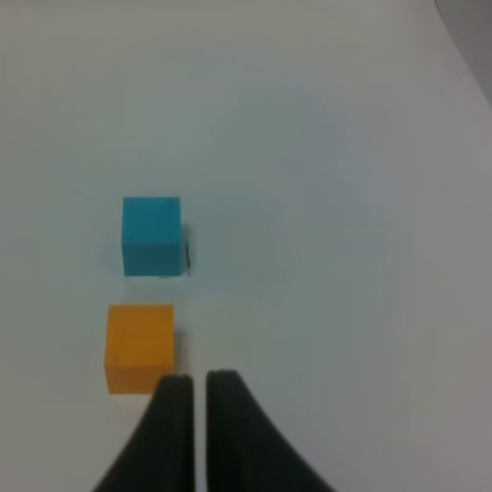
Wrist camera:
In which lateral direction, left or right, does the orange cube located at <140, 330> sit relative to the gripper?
Left.
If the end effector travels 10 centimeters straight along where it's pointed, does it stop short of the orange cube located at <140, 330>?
Yes.
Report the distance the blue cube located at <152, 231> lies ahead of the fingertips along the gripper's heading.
Roughly 11.5 inches.
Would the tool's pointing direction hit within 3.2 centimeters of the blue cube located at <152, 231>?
No.
